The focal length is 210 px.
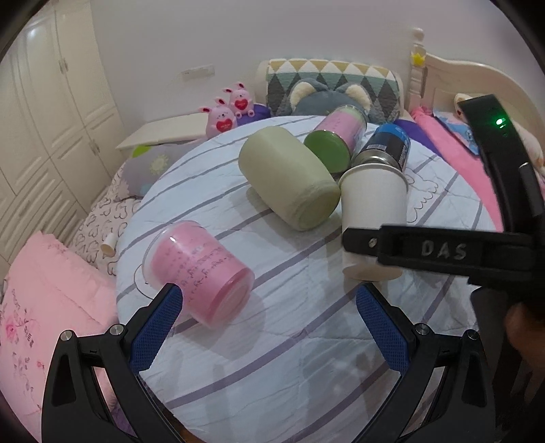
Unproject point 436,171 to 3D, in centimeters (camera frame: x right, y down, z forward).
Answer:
(28.8, -9.0, 26.3)

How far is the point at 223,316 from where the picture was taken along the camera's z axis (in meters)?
0.141

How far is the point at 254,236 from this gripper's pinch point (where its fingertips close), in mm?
88

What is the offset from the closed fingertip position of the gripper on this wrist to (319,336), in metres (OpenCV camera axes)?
(0.040, 0.052, 0.012)

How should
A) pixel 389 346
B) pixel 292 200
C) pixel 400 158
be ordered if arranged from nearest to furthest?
1. pixel 389 346
2. pixel 292 200
3. pixel 400 158

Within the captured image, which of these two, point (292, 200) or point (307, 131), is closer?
point (292, 200)

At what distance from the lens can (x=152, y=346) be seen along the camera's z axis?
0.232 ft

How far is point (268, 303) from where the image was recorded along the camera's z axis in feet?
0.543

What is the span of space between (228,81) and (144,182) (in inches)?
31.15

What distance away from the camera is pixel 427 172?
0.260 metres

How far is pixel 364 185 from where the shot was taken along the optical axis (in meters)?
0.160

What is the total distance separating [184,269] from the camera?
0.131m

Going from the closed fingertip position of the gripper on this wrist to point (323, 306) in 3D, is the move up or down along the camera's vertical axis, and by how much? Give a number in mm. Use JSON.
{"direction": "down", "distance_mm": 33}

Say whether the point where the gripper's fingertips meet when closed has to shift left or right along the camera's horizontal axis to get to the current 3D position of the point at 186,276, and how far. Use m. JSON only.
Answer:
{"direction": "left", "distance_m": 0.054}

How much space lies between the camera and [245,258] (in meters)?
0.197

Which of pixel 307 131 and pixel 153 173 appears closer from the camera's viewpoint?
pixel 307 131

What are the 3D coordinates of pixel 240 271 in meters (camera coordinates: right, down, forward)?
(-0.019, 0.032, 0.141)

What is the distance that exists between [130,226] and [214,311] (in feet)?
0.663

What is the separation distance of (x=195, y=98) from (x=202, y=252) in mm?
1462

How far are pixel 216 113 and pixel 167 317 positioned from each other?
677 mm

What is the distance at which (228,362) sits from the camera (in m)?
0.133

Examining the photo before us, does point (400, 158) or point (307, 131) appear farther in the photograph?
point (307, 131)

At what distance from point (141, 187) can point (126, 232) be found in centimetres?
89.4

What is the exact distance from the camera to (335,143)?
23.6 centimetres

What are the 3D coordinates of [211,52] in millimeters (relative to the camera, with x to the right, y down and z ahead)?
(-343, -1046, 930)

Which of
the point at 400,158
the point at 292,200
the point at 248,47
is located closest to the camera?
the point at 292,200

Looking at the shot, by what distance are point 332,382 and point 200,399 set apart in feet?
0.326
